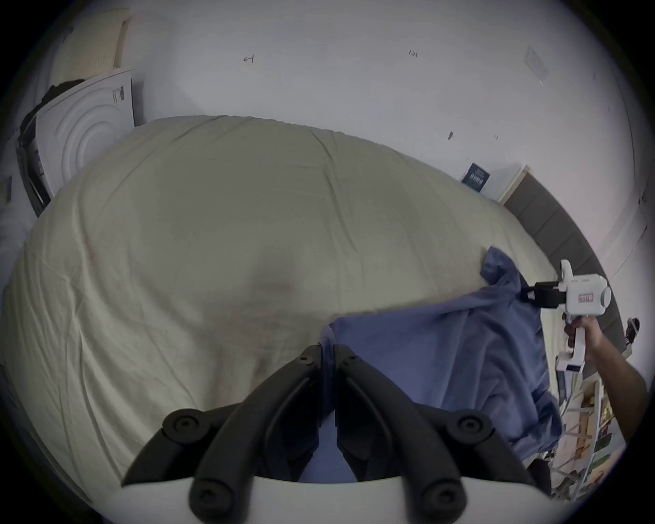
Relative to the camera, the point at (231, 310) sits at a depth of 17.5 centimeters.
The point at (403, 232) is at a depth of 32.5 centimeters.
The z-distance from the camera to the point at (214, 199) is 25.8 centimeters.
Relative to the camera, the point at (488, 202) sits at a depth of 74.7 centimeters.
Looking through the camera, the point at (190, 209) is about 23.4 centimeters away.
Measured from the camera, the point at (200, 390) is 12.1 centimeters away.
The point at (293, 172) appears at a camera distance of 35.6 centimeters.
